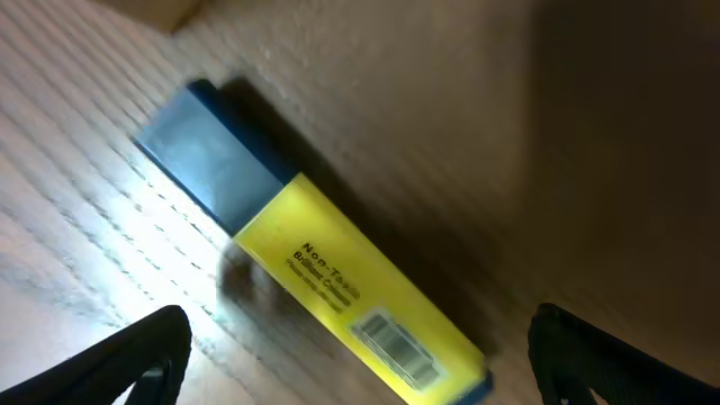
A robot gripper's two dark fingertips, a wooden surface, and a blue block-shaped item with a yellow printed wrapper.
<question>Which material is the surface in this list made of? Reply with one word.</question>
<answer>Wood</answer>
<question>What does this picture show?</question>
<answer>A blue bar in a yellow printed wrapper lies diagonally on a wooden surface, with two dark gripper fingertips at the bottom of the view.</answer>
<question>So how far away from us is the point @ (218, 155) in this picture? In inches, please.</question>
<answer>Approximately 3.5 inches</answer>
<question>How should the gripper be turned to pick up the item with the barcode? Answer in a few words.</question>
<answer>So its fingers close across the narrow sides</answer>
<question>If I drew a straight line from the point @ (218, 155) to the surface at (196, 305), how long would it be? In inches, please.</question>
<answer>Approximately 2.1 inches</answer>
